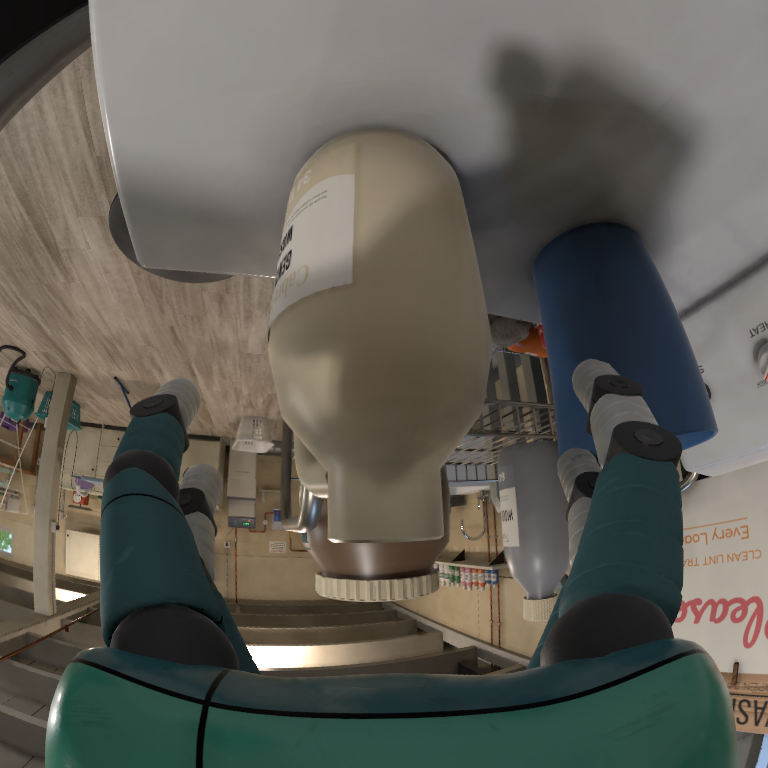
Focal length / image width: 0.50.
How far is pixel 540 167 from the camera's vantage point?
185 mm

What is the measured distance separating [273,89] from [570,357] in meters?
0.220

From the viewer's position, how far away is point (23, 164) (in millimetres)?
816

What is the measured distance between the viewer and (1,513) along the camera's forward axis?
11.161ft

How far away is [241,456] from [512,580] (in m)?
3.516

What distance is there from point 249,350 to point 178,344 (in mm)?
481

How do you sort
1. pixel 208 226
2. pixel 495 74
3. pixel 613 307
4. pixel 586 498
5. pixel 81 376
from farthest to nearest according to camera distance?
pixel 81 376
pixel 208 226
pixel 613 307
pixel 495 74
pixel 586 498

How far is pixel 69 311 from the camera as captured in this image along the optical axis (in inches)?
68.83

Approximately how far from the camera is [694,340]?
315mm

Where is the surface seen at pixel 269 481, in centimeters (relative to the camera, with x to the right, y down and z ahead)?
(-156.3, 133.1, 501.4)

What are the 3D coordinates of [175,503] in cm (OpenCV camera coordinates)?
(-4.1, 2.4, 6.7)

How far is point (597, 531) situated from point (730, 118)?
0.824ft

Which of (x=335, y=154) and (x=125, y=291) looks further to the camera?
(x=125, y=291)

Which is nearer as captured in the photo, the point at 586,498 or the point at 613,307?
the point at 586,498

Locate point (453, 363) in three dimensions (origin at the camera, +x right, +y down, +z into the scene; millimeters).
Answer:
(23, -7, 127)

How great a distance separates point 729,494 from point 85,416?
5325 mm

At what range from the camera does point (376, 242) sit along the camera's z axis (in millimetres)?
131

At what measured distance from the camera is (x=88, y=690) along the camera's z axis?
2.1 cm

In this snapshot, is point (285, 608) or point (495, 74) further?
point (285, 608)

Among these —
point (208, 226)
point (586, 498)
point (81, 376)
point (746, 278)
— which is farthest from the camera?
point (81, 376)

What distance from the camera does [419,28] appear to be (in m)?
0.114

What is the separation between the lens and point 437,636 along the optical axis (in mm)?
2911

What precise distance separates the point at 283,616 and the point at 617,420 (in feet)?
14.710
